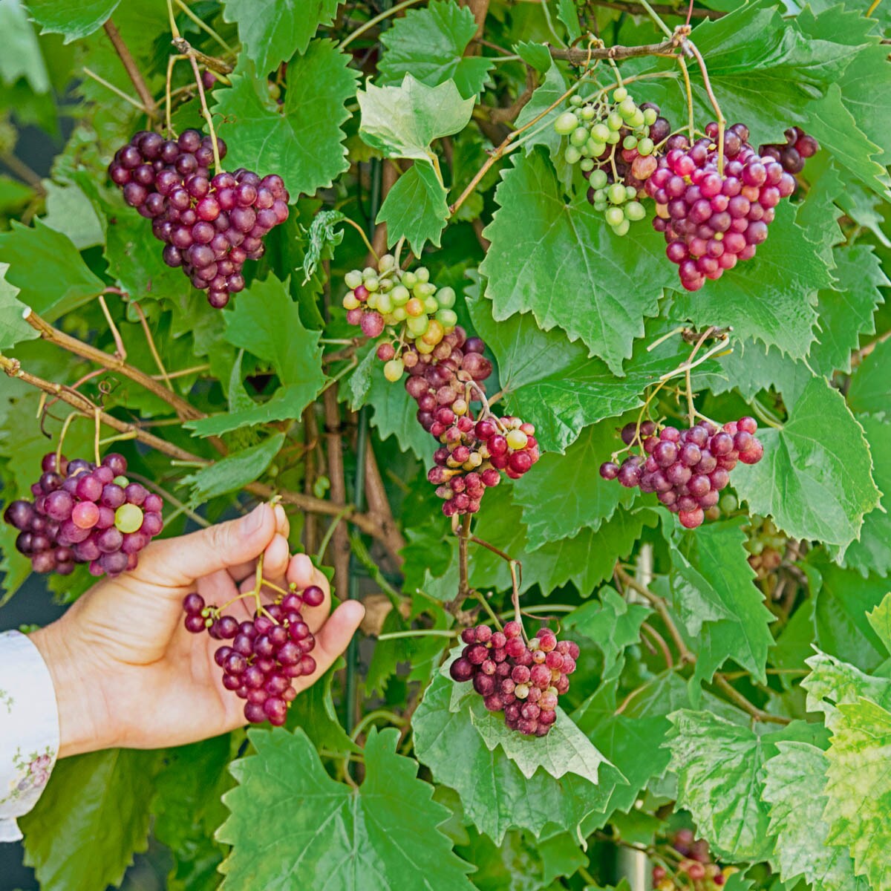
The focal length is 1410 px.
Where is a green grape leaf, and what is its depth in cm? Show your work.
Position in the image: (570, 263)
Edges: (495, 194), (641, 330)
Span in pixels = √((641 − 495)² + (330 − 194)²) = 200 px
Physical span ≈ 9.9 cm
Depth = focal length × physical span / span in pixels = 1410 × 9.9 / 200 = 69.8 cm
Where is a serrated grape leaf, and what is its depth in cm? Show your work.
Position in the image: (569, 373)
Edges: (476, 330), (716, 371)
Span in pixels = √((716 − 476)² + (371 − 330)²) = 243 px
Physical span ≈ 12.2 cm
Depth = focal length × physical span / span in pixels = 1410 × 12.2 / 243 = 70.8 cm
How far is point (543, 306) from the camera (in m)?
0.691
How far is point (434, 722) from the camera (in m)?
0.716
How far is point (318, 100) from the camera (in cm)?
71.2
